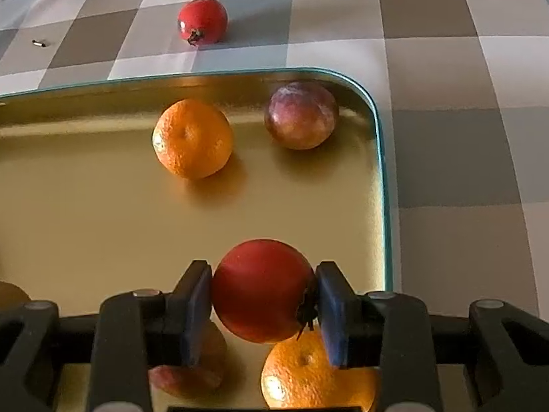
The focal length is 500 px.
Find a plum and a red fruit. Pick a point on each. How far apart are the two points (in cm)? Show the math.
Plum: pixel (301, 115), depth ≈ 24.8 cm
Red fruit: pixel (265, 301), depth ≈ 12.7 cm
Offset in the image plane ≈ 6.0 cm
Depth offset = 24.8 − 12.7 = 12.1 cm
Distance = √(offset in the image plane² + depth offset²) = √(6.0² + 12.1²) = 13.5 cm
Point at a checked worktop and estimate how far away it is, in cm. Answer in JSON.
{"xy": [488, 47], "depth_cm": 29.4}
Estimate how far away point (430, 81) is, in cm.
28.4
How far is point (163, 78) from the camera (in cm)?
27.7
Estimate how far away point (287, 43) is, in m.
0.327
